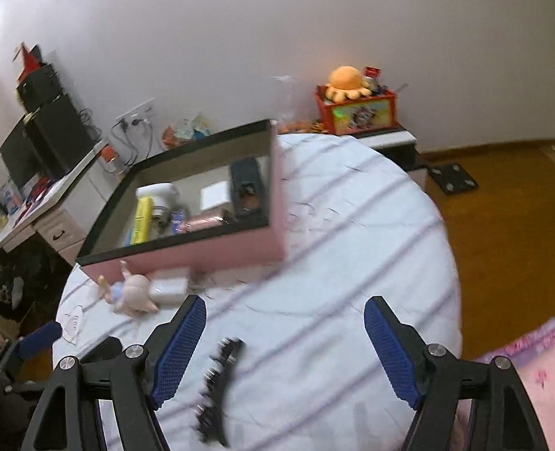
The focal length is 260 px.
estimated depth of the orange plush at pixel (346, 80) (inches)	36
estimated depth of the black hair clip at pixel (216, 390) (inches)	6
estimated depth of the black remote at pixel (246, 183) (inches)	13
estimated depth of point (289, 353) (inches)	7
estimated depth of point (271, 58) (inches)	39
